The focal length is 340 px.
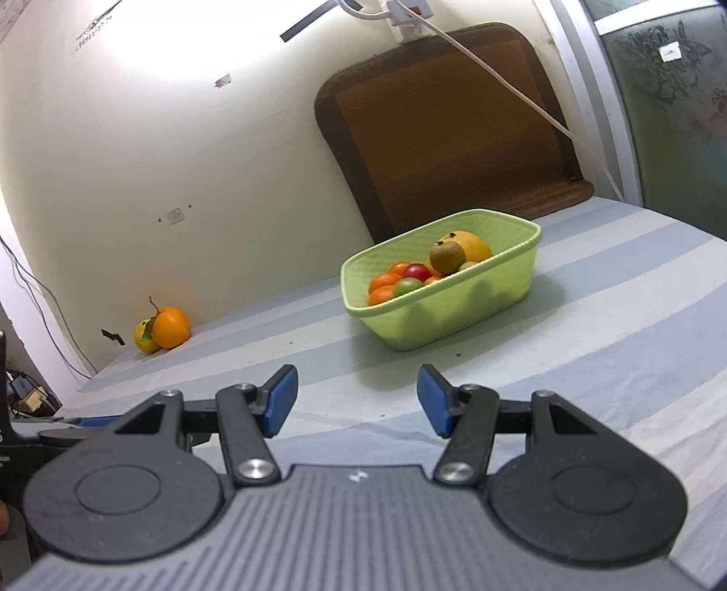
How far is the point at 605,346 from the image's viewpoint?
0.172 m

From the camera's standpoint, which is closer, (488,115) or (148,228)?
(488,115)

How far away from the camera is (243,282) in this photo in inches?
23.61

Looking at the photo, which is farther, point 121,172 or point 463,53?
point 121,172

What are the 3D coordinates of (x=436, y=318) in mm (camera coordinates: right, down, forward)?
(59, 19, 249)

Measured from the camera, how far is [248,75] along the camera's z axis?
45.2 centimetres

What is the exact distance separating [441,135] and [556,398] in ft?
1.536

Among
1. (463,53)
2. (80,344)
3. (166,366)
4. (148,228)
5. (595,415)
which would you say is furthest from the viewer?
(80,344)

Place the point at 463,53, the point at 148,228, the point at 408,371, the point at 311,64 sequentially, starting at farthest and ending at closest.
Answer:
the point at 148,228 → the point at 311,64 → the point at 463,53 → the point at 408,371

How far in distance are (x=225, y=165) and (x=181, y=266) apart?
0.217 metres

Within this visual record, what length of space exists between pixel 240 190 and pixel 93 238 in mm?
394

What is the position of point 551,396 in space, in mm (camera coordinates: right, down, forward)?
(55, 29, 82)

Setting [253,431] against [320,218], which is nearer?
[253,431]

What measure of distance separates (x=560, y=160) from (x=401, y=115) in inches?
10.88

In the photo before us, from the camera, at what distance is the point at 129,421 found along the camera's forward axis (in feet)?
0.218

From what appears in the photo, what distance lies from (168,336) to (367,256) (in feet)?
1.348

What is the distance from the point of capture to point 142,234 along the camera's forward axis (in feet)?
1.877

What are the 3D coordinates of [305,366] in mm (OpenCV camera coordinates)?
(-50, 70, 317)

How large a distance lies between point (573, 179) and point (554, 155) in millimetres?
56

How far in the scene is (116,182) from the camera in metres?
0.530

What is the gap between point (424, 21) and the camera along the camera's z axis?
32.6cm

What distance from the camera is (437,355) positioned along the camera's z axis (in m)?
0.249

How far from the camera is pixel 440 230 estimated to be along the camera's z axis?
385 millimetres
